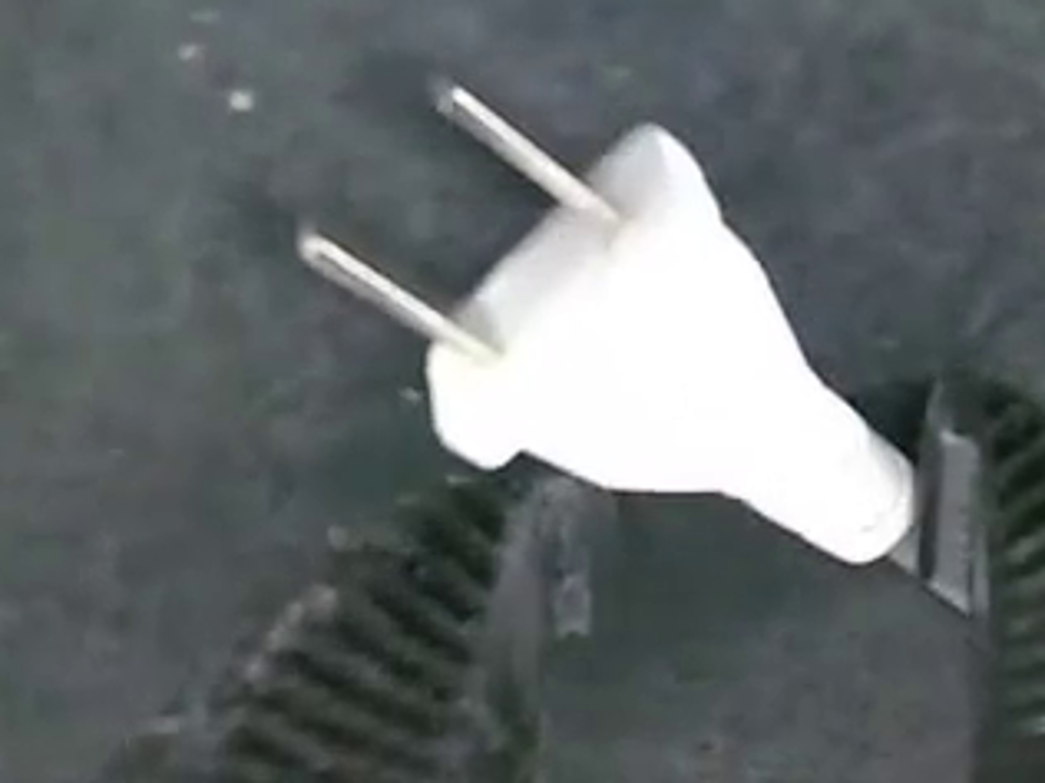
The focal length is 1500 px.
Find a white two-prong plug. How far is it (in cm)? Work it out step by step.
Pixel: (649, 341)
Edges: (480, 464), (753, 255)
Apparent size = sqrt((753 - 480)**2 + (464 - 255)**2) = 344 px
Real size ~ 2.5 cm
Distance = focal length * real size / apparent size = 1500 * 2.5 / 344 = 10.9 cm
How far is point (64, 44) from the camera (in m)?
0.092
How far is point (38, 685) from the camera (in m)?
0.117
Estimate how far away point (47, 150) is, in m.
0.095
